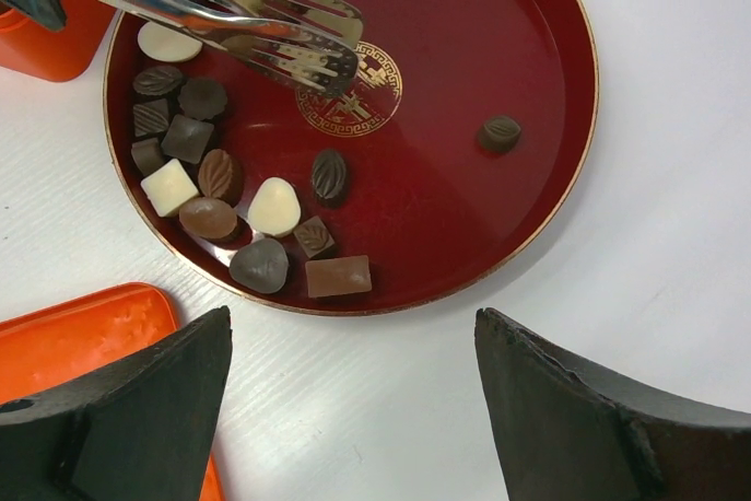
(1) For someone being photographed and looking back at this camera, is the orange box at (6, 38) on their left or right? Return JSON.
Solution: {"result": "right"}
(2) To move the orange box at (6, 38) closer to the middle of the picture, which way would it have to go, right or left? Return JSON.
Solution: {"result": "right"}
